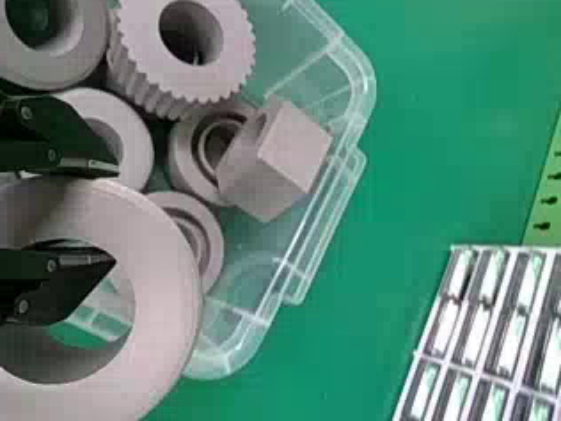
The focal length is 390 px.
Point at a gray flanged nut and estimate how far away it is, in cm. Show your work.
Position in the image: (270, 164)
Opposite edges: (238, 206), (308, 119)
Size in pixels = sqrt((308 - 238)^2 + (206 - 119)^2) = 112 px
Real size ≈ 8.5 cm
Depth = focal length * real size / size in pixels = 390 * 8.5 / 112 = 29.6 cm
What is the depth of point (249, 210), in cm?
30.4
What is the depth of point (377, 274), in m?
0.495
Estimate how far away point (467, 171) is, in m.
0.590
